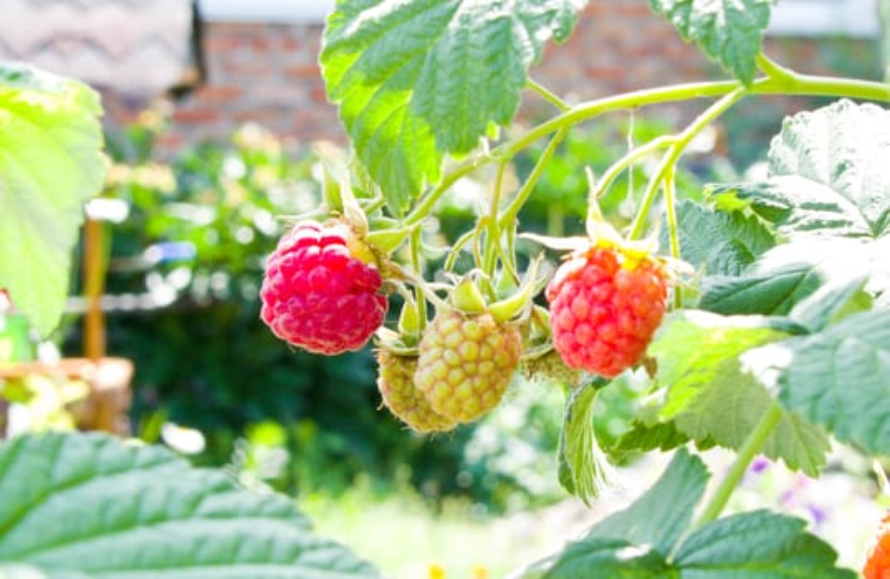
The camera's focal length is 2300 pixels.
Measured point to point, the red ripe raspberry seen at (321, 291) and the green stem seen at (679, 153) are six centimetres apart.
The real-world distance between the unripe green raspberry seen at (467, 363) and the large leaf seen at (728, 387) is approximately four centimetres.
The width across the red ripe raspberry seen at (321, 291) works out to two centimetres.
